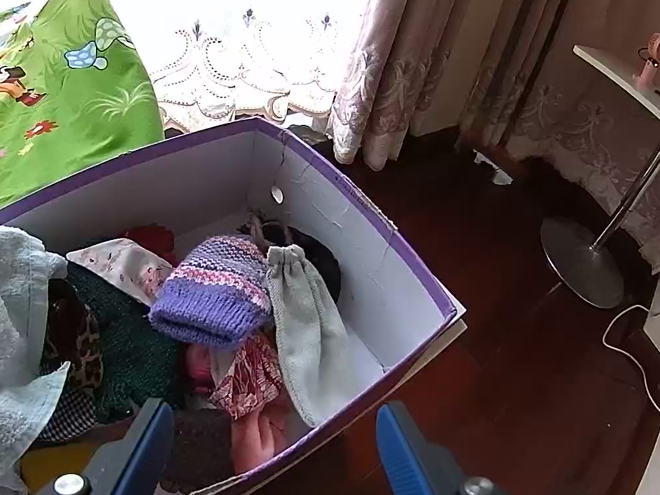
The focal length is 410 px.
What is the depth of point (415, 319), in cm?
27.8
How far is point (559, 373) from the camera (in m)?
0.933
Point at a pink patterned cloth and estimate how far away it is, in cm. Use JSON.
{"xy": [253, 381], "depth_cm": 26.0}
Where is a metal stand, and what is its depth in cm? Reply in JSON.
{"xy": [578, 256], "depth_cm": 113.9}
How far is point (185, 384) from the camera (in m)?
0.276
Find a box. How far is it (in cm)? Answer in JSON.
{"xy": [198, 185], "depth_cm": 36.0}
